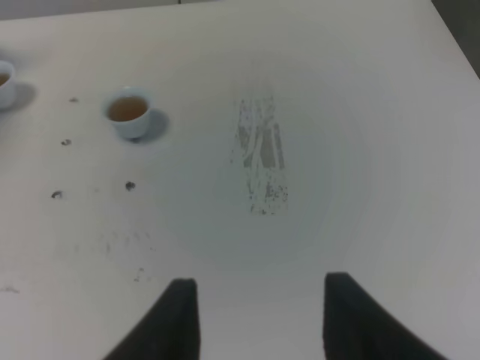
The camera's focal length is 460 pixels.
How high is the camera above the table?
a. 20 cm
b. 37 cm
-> b
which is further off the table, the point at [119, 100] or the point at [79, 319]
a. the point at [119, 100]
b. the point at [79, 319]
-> a
